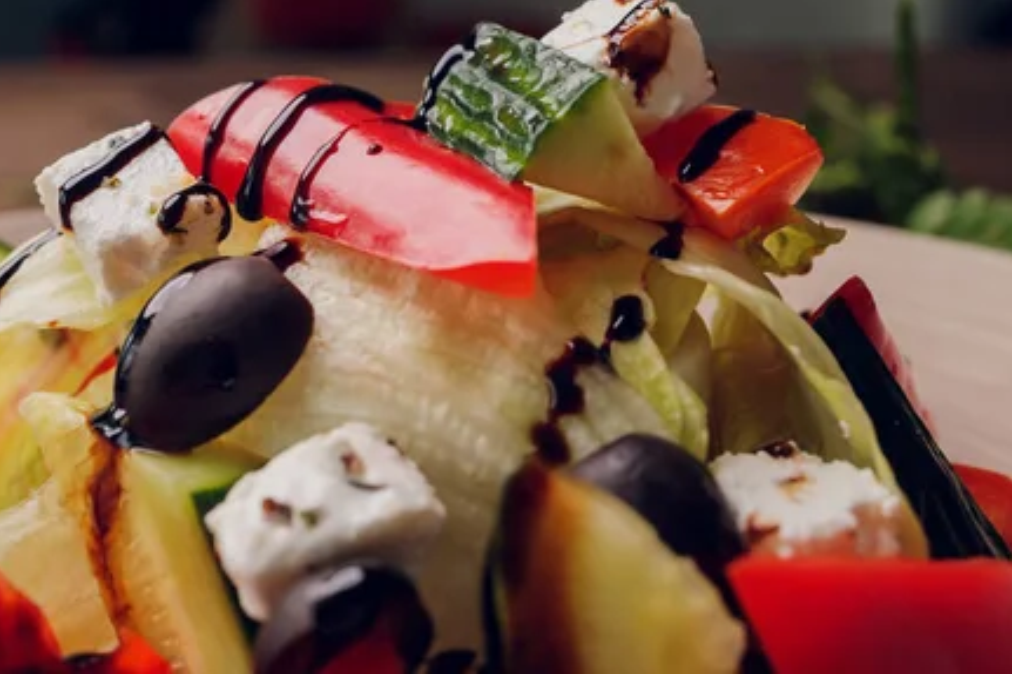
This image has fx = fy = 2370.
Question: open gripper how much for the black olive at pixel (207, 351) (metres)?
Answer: 0.016 meters.

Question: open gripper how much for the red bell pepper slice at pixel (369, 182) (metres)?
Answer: 0.017 meters.

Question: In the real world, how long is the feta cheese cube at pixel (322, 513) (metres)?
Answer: 0.022 meters.

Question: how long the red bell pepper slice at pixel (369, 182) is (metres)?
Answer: 0.042 meters.

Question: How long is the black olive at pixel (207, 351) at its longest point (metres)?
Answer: 0.023 meters.

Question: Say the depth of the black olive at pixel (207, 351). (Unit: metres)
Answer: 0.247 meters.

